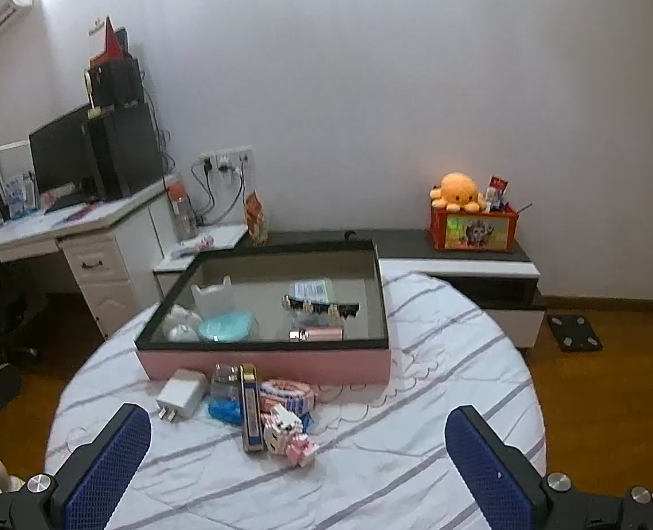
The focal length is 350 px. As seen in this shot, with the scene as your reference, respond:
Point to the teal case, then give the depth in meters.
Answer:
[226, 326], 0.396 meters

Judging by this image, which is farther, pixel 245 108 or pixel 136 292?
pixel 245 108

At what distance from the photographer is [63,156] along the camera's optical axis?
1308mm

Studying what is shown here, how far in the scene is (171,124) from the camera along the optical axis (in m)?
1.383

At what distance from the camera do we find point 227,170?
1456 millimetres

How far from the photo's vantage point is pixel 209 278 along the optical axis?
55.5 centimetres

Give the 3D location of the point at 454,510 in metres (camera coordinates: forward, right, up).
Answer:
(0.212, 0.105, -0.184)

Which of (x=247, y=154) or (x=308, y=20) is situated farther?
(x=247, y=154)

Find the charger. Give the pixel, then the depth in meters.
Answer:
(182, 392), 0.324 meters

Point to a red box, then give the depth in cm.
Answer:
[472, 228], 123.3 cm

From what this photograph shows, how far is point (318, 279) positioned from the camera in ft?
1.758

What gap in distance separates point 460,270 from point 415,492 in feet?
3.321

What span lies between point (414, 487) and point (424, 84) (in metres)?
1.356

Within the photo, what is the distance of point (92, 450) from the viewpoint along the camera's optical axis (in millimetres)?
67

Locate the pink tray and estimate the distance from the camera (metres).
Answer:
[261, 360], 0.342 metres

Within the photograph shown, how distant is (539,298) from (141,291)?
1.510 metres

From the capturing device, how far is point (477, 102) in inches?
47.79

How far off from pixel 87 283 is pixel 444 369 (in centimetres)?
133.8

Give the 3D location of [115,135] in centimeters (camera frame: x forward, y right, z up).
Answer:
(110.9, -77.9, 52.1)

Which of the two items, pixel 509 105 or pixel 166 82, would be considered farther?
pixel 166 82

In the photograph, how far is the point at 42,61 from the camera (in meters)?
1.227
